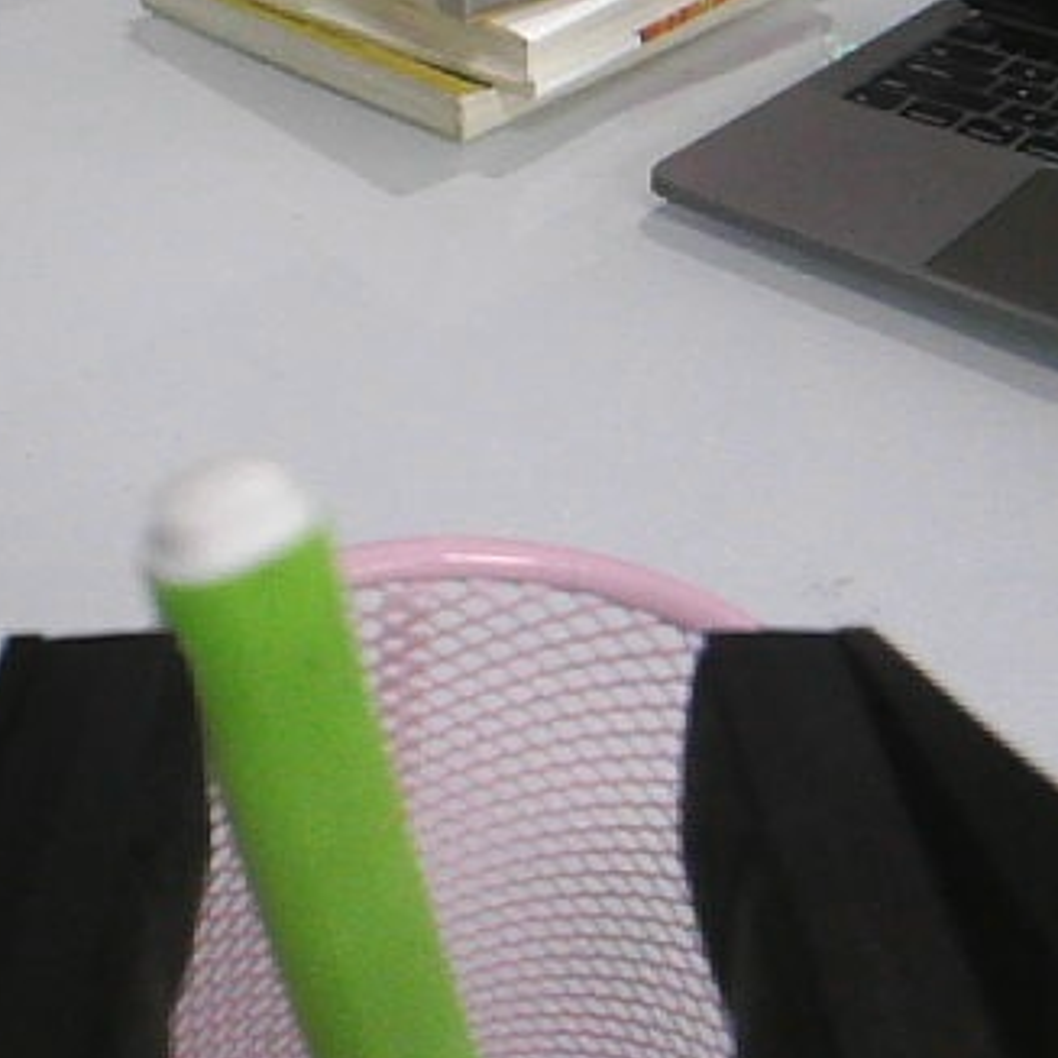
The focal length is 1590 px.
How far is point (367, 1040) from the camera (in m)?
0.120
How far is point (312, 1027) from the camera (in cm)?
12.0
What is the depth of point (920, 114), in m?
0.494
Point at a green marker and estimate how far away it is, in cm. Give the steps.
Location: (244, 577)
Endpoints: (237, 832), (394, 781)
Size in the image = sqrt((394 - 237)**2 + (832 - 781)**2) = 165 px
Real size ~ 1.2 cm
Distance = focal length * real size / size in the image = 1590 * 1.2 / 165 = 11.6 cm
